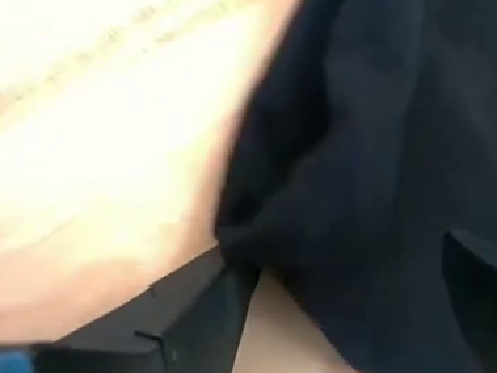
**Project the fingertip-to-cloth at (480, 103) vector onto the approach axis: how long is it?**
9.0 cm

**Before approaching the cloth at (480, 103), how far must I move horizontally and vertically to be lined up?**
right: 6.7 cm, then up: 2.5 cm

